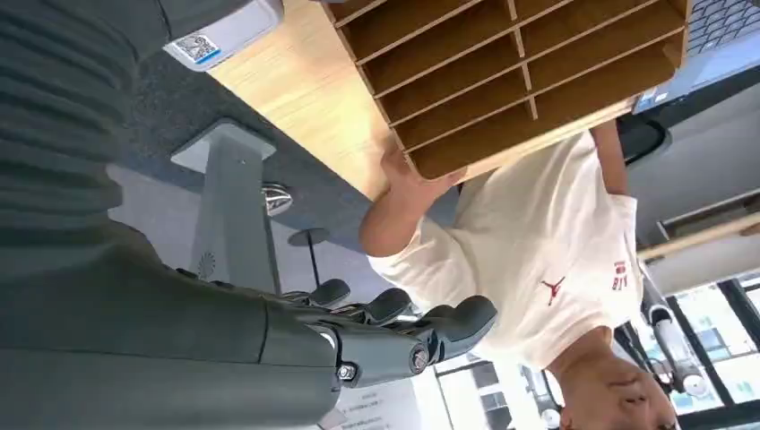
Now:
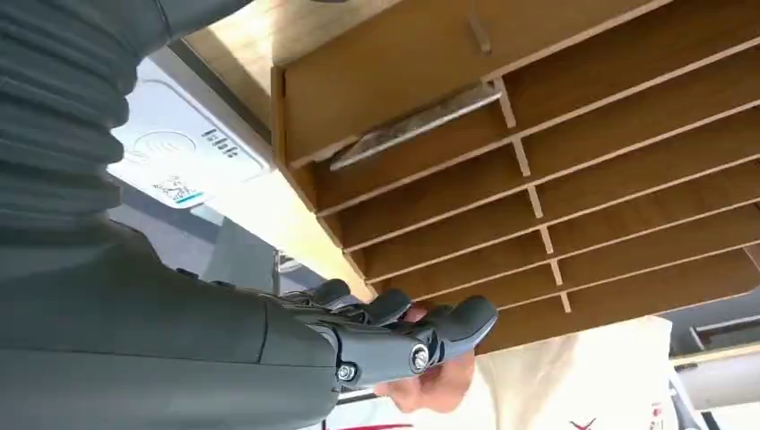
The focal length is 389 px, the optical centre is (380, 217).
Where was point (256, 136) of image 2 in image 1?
out of view
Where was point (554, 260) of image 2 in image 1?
[523, 63]
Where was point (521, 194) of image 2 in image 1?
[493, 8]
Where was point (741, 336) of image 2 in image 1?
[701, 224]
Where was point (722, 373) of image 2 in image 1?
[685, 260]
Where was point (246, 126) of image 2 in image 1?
out of view
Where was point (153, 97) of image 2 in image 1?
out of view
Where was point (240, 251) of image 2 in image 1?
[229, 190]
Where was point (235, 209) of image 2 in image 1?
[242, 83]
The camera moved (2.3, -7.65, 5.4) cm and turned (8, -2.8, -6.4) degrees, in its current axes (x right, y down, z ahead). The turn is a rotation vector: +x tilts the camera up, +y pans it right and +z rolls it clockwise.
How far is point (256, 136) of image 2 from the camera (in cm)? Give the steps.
In image 1: out of view, so can't triangulate
Estimated depth ≈ 22.5 cm
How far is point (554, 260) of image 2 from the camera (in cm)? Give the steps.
In image 1: (523, 63)
Lens distortion: small
Without the rotation = (523, 63) rotated by (-8, 2.8, 6.4) degrees = (552, 138)
Shift in y = 138 - 260 = -122 px
Pixels from centre = 138 - 217 = -79 px
Depth = (focal length * move down - pixels from centre * move ahead) / shift = (389 * (-7.65) - (-79) * 5.4) / (-122) = (-2975.85 - (-426.6)) / (-122) = -2549.25 / (-122) = 20.9 cm
